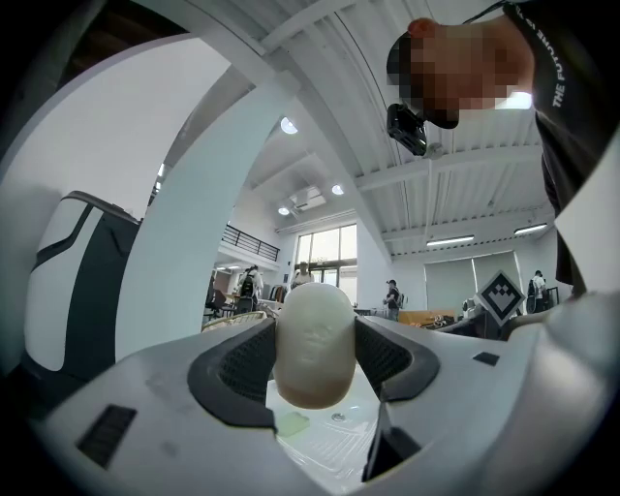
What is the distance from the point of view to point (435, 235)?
2.681 metres

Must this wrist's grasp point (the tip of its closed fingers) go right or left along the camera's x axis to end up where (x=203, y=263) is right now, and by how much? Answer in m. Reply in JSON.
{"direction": "left", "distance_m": 0.288}

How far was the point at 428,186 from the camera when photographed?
1617mm

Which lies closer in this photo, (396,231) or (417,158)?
(417,158)

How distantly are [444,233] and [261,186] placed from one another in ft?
22.991

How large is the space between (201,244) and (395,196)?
267.3 cm

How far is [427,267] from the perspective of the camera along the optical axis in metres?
4.028

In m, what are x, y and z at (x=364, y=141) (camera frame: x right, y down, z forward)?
(0.617, -1.239, 1.445)

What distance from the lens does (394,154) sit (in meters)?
1.500

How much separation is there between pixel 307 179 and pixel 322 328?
20.803 feet

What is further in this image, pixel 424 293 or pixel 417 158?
pixel 424 293

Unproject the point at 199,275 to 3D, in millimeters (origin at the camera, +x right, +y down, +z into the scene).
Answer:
(-285, 72, 313)

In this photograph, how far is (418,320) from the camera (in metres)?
3.445

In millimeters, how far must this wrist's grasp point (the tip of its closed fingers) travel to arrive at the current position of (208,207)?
412

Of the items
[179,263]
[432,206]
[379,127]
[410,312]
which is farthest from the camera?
[410,312]

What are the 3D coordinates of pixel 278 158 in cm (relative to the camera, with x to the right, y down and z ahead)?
(-127.8, -339.3, 500.3)

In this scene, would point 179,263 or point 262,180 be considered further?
point 262,180

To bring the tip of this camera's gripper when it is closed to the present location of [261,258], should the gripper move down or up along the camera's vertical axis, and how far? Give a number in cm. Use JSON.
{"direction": "down", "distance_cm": 47.9}

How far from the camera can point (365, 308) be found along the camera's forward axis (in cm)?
458.3

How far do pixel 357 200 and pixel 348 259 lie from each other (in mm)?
4070

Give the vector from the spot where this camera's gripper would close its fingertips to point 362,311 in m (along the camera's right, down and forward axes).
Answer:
(1.448, 1.797, 3.773)

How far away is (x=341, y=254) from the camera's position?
616.2 cm

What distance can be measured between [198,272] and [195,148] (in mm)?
352

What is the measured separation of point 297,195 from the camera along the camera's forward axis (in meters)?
6.072

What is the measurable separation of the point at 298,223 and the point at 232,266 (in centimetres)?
373.6

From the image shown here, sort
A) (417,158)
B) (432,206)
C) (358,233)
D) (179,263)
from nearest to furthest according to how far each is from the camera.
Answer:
1. (179,263)
2. (417,158)
3. (432,206)
4. (358,233)

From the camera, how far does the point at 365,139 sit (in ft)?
4.629
